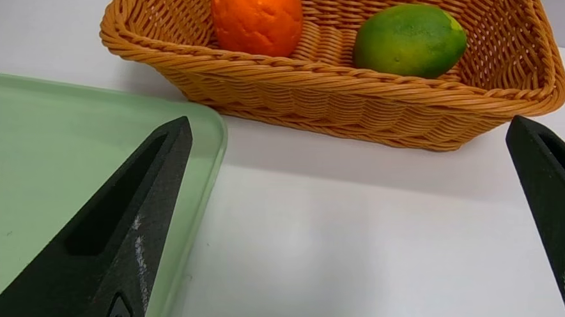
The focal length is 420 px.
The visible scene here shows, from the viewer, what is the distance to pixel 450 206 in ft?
0.98

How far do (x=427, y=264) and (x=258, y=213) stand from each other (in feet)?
0.39

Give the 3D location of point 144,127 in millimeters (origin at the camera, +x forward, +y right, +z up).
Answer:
(334, -108, 24)

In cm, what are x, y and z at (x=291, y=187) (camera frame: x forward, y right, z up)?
(30.5, 0.7, -2.1)

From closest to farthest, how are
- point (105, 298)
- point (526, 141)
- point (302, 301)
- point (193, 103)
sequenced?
point (105, 298)
point (526, 141)
point (302, 301)
point (193, 103)

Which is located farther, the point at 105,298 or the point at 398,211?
the point at 398,211

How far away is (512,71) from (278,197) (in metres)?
0.19

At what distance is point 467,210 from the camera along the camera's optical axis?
0.971 feet

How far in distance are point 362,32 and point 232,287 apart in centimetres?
21.1

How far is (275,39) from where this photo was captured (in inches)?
12.65

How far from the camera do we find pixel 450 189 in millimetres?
308

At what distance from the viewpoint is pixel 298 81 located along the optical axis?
0.25 metres

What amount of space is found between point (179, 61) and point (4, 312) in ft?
0.67

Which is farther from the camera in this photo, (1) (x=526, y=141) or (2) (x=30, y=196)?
(2) (x=30, y=196)

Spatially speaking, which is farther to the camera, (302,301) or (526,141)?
(302,301)

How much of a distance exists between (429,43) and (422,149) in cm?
8.6

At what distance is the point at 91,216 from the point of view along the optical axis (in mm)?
88

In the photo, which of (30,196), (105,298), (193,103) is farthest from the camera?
(193,103)

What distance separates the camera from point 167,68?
0.26m

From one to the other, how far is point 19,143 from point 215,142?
5.65 inches

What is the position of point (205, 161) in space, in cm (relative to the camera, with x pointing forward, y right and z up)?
(31.3, -5.6, -0.2)

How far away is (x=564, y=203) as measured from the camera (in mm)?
92

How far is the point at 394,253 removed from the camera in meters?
0.27
